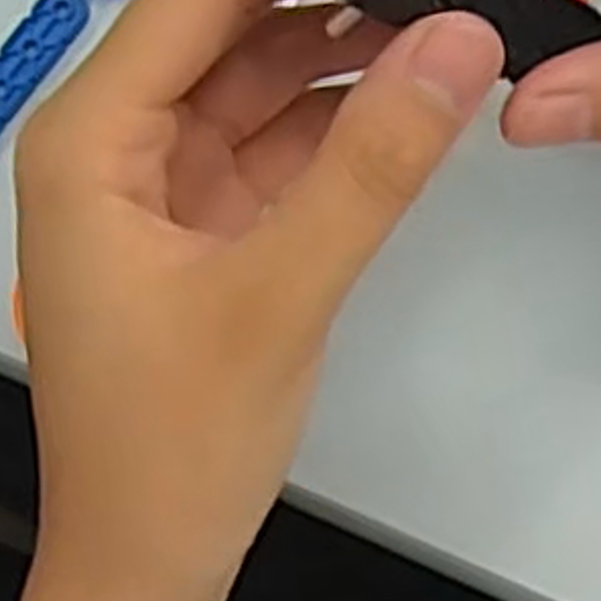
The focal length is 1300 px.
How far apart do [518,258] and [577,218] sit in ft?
0.058

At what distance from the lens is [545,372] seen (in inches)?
12.65

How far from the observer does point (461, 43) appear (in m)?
0.212

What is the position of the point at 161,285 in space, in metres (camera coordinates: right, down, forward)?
(-0.024, -0.003, 0.226)

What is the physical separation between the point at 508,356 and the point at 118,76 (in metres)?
0.137

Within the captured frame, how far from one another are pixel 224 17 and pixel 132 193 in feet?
0.116

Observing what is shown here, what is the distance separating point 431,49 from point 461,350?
0.126 meters

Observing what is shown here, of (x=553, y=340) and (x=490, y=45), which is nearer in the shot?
(x=490, y=45)

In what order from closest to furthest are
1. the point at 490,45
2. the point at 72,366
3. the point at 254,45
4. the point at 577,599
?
the point at 490,45, the point at 72,366, the point at 254,45, the point at 577,599

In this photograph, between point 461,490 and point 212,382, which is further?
point 461,490

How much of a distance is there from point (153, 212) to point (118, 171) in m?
0.011

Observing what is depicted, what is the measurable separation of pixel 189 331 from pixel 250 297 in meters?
0.013

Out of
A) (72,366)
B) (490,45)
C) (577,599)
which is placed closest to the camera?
(490,45)

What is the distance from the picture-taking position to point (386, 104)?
0.213 meters

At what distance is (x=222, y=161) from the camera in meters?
0.272

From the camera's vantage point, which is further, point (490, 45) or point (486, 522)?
point (486, 522)

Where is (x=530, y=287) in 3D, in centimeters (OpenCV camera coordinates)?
(5.7, -0.3, 32.2)

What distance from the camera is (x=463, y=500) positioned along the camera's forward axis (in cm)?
32.2

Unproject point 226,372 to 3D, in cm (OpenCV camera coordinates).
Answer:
(-1.3, 1.2, 22.6)

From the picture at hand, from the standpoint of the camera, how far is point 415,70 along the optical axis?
0.213 m

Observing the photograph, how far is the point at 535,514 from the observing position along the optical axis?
12.58 inches

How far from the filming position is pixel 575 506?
319 millimetres

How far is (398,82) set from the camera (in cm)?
21.3
